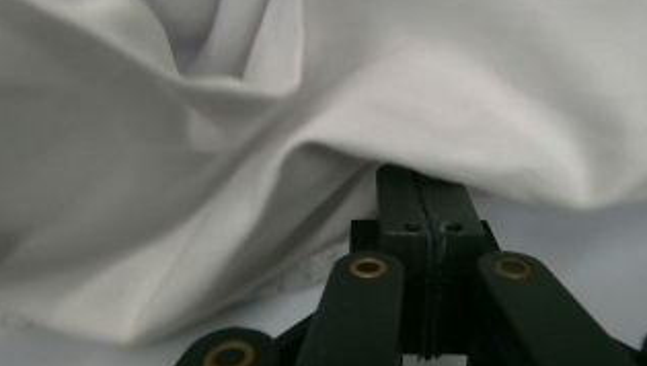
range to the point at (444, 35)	10.8 cm.
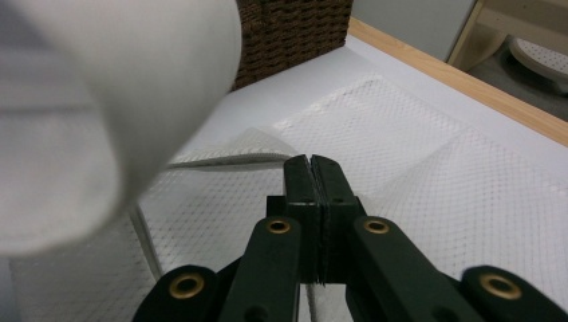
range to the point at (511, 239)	22.4 cm.
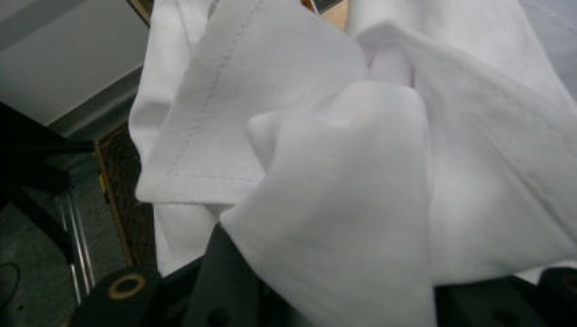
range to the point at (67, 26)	108.2 cm.
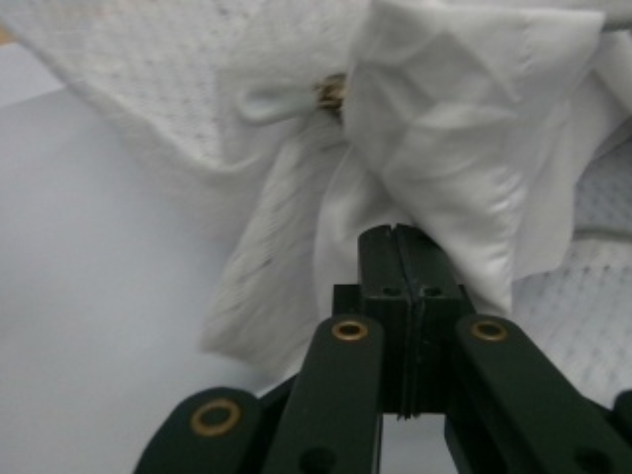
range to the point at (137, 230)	17.1 cm.
